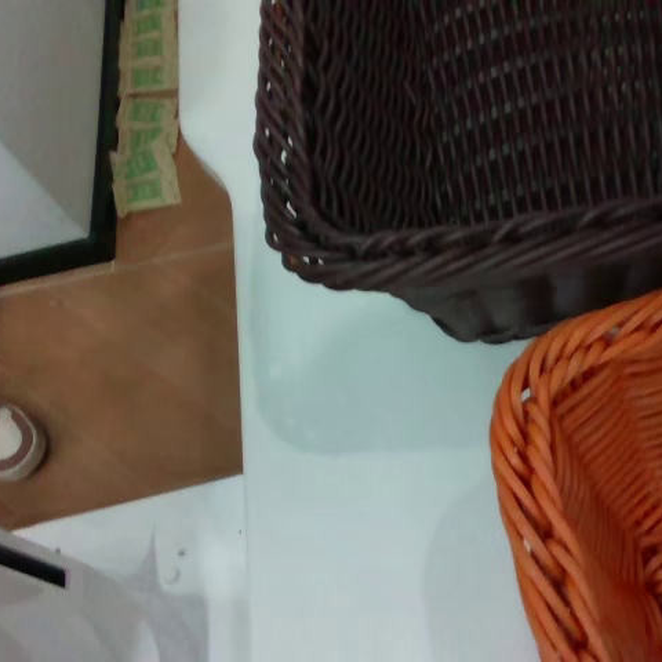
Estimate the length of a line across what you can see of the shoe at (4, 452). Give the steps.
Real span ~ 11.3 cm
Edge pixels: (4, 402), (4, 480)
Apparent span = 480 - 402 = 78 px
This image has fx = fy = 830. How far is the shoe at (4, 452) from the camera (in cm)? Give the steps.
Depth = focal length * real span / apparent span = 830 * 11.3 / 78 = 120.2 cm
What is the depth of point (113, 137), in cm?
142.7
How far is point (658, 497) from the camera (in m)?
0.300
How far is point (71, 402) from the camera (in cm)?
126.6
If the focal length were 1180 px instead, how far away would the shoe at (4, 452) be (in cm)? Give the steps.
Depth = focal length * real span / apparent span = 1180 * 11.3 / 78 = 170.9 cm
